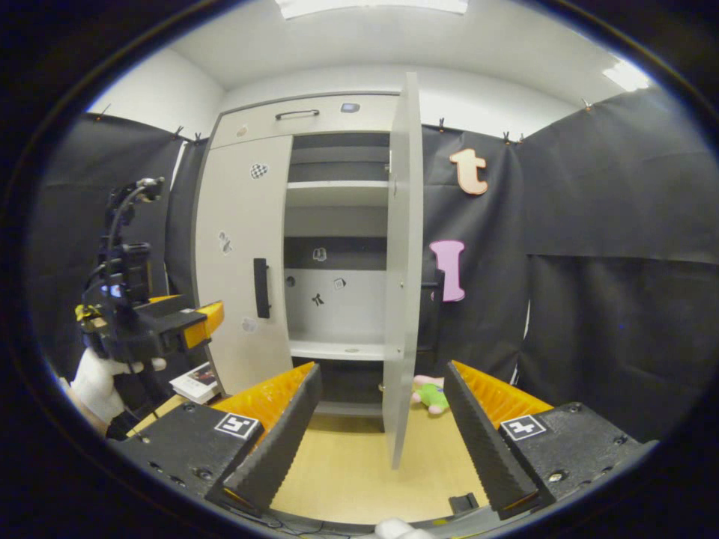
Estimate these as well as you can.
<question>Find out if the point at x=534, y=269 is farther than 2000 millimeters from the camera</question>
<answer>No</answer>
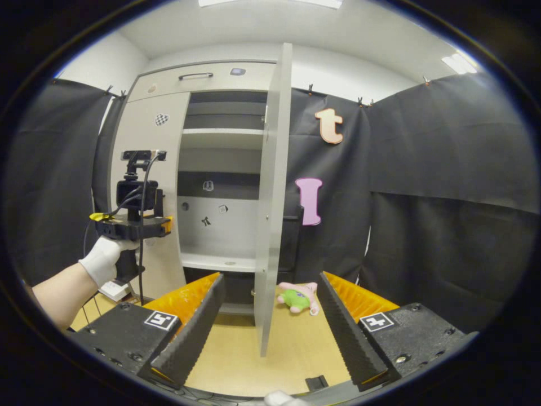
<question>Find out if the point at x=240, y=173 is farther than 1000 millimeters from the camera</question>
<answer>No</answer>
